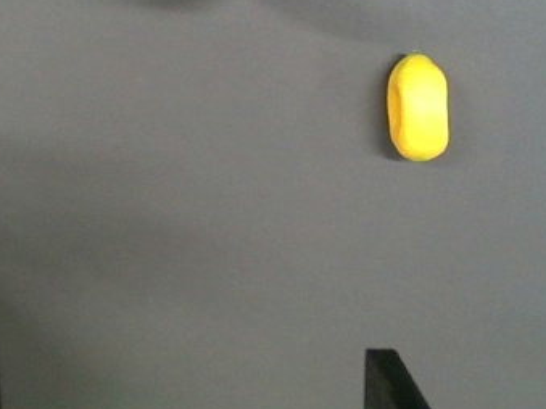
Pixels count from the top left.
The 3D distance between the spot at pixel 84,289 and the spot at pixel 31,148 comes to 0.139 m.
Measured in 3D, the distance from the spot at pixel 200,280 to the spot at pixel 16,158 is 0.197 m.
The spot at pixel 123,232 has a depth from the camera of 0.552 m.
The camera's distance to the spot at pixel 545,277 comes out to 0.576 m.
